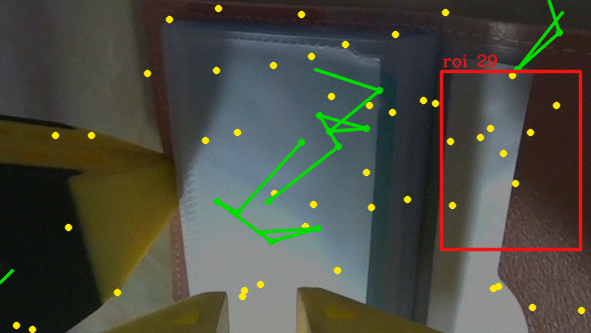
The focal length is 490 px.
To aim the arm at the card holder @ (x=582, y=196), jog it 0.051 metres right and 0.029 metres up.
